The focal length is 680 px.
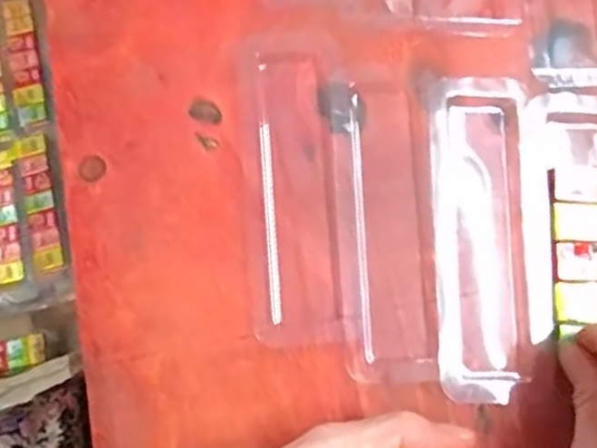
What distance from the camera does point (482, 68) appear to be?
297 mm

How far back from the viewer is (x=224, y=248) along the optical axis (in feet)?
0.969

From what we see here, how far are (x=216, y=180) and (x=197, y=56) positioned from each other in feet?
0.194

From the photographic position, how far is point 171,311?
29.2 cm

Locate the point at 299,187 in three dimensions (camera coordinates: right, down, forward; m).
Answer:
(0.000, -0.016, 0.298)

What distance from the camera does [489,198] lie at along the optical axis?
291 mm

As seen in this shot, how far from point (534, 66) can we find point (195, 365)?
198 mm

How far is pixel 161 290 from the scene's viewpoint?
0.294m

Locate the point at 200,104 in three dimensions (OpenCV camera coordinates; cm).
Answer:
(-4.4, -5.4, 30.7)

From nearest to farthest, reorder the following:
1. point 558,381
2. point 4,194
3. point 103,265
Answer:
point 558,381
point 103,265
point 4,194

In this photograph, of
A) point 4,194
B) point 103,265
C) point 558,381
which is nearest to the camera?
point 558,381

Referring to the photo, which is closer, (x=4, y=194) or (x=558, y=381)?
(x=558, y=381)

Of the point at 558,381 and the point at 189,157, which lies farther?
the point at 189,157

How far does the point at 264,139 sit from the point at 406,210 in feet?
0.231

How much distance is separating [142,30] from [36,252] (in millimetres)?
331

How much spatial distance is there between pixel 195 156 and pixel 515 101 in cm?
14.4

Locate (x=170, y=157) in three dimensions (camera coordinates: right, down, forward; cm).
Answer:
(-5.7, -3.0, 30.5)

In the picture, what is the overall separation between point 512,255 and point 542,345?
4.0 cm

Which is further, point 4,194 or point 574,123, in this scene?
point 4,194

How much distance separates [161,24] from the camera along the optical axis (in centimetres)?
31.7

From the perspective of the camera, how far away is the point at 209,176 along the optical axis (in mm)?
302

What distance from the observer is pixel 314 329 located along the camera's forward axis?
283mm

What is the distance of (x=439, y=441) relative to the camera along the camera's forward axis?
234mm
